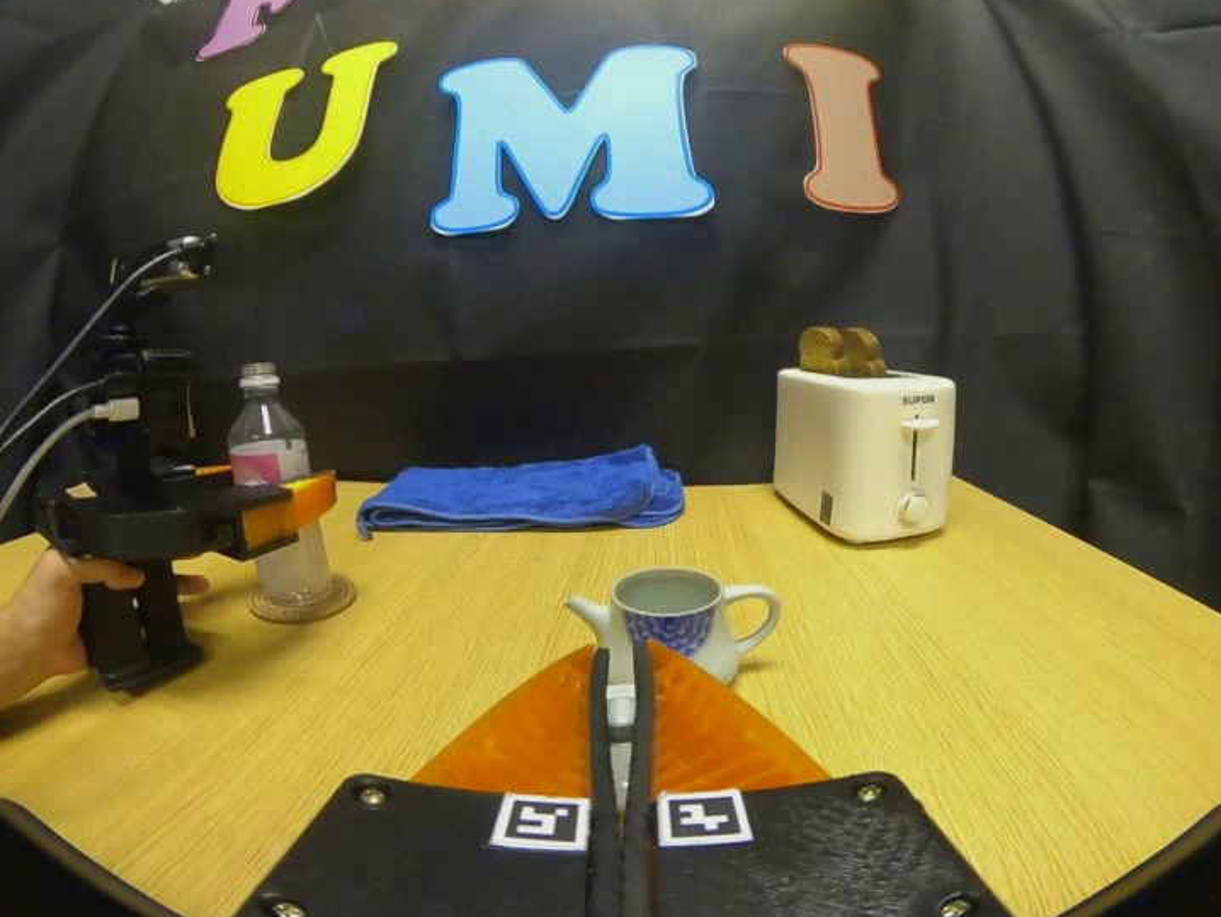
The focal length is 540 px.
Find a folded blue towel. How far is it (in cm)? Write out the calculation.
Location: (528, 487)
Edges: (375, 494), (683, 485)
Span in the image = sqrt((683 - 375)**2 + (494 - 485)**2) = 308 px
Physical span ~ 34.7 cm
Depth = focal length * physical span / span in the image = 540 * 34.7 / 308 = 60.8 cm
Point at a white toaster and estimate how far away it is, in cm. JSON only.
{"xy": [868, 448], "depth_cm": 42.7}
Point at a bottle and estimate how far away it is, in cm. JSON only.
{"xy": [266, 461], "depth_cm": 31.8}
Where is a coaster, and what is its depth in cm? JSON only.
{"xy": [305, 603], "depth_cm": 34.4}
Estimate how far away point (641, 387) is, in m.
0.664
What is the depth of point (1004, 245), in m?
0.578
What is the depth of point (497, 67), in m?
0.596
